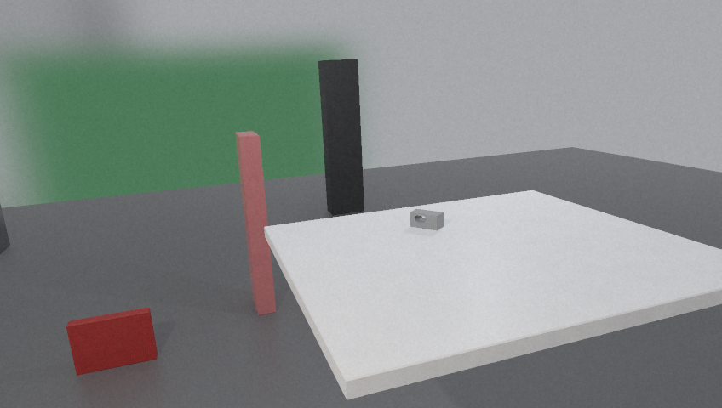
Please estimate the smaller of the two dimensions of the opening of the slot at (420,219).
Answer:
approximately 1.6 centimetres
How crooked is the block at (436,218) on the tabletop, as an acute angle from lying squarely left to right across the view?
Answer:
approximately 34 deg
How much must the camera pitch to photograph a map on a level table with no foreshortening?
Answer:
approximately 75 deg
